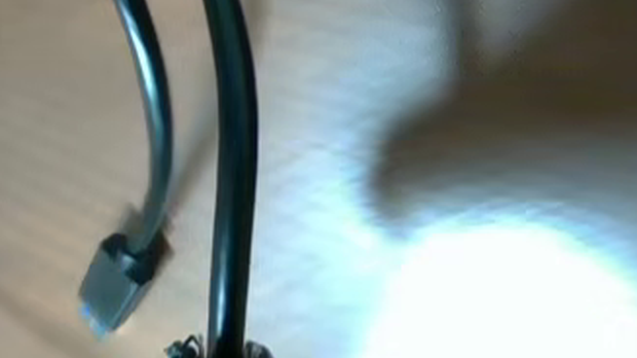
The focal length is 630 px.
Operator: Is the surface at 456,232 or the surface at 73,296 the nearer one? Reply in plain English.
Robot: The surface at 456,232 is in front.
Operator: Find the distance between the surface at 612,32 and the camera. Answer in centimeters. No need to be exact. Reply in plain English.
Robot: Close to 9 centimetres.
Operator: What's the z-distance of the surface at 532,2 from the camera (centimeters)? No need to be exact. Reply in plain English.
Robot: Its depth is about 10 centimetres.
